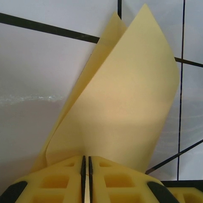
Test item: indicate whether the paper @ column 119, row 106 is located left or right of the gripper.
right
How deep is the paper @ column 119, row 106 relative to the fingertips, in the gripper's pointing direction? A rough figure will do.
0.03 metres
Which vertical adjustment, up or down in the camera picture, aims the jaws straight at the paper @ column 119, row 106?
up
